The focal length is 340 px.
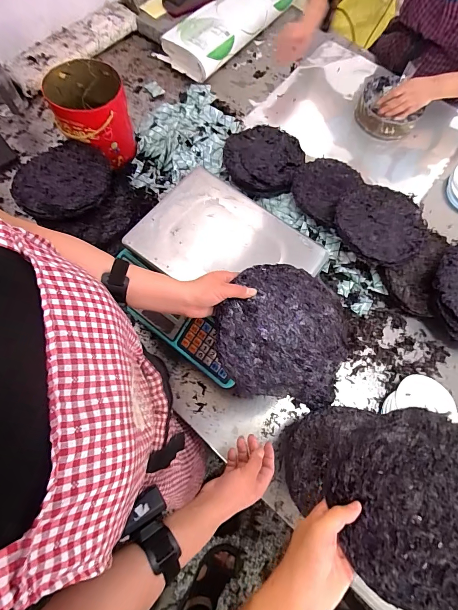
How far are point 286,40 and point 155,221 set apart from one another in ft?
2.57

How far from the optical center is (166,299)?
0.49m

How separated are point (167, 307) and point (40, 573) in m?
0.34

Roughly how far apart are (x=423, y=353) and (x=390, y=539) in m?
0.47

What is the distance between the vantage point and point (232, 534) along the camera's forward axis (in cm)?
120.2

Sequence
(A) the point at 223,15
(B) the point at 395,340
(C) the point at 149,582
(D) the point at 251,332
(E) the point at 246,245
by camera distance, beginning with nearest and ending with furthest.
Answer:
(C) the point at 149,582 < (D) the point at 251,332 < (E) the point at 246,245 < (B) the point at 395,340 < (A) the point at 223,15

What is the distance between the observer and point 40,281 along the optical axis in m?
0.25

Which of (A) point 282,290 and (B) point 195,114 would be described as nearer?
(A) point 282,290

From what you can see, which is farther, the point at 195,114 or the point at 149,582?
the point at 195,114

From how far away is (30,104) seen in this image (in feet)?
3.05

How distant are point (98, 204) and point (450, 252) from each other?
76.9 centimetres

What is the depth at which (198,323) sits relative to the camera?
0.61 metres

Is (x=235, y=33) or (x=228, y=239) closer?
(x=228, y=239)

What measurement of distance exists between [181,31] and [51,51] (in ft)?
1.21

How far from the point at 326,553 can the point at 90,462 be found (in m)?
0.27

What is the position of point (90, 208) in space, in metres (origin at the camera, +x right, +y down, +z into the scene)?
(-0.288, -0.202, 0.701)

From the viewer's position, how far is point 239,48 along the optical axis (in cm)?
100.7

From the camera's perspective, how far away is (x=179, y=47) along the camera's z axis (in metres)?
0.95

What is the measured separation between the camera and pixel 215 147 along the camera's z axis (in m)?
0.87

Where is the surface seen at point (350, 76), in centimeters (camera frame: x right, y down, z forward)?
(37.4, -70.2, 103.3)

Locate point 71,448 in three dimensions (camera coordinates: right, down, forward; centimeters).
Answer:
(-10.4, 9.5, 22.2)

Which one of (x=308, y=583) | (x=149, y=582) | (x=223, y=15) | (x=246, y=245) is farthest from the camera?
(x=223, y=15)

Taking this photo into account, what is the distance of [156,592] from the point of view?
37.9cm
